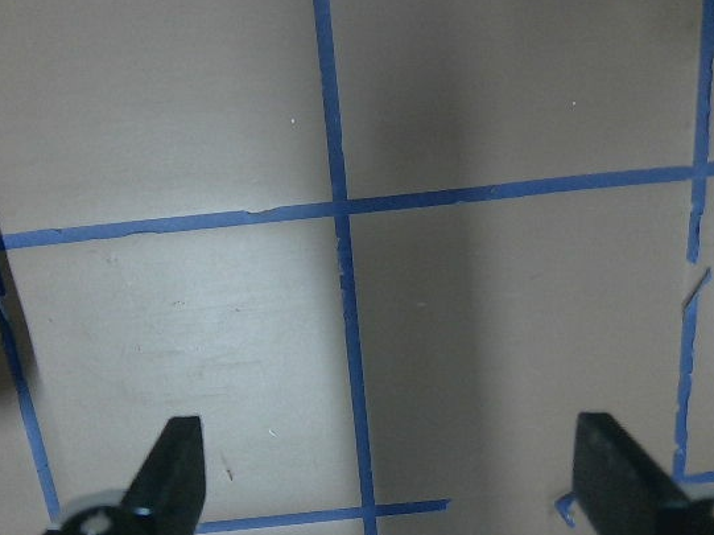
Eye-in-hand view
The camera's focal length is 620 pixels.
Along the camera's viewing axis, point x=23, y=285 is 41.7 cm out.
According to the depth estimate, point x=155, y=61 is 38.3 cm from the camera.
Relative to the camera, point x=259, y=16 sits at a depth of 37.8 cm.
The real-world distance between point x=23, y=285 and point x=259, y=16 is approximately 24.0 cm.
